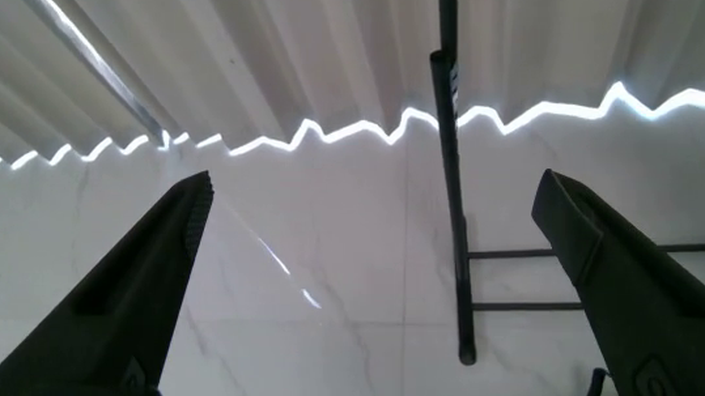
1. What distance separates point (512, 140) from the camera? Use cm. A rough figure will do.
about 128 centimeters
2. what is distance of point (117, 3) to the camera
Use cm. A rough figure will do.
about 112 centimeters
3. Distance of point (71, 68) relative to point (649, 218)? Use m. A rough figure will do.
about 1.74 meters
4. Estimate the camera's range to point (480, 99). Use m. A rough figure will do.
about 1.32 meters
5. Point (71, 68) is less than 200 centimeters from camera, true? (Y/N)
Y
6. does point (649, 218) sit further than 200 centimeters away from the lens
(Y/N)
N
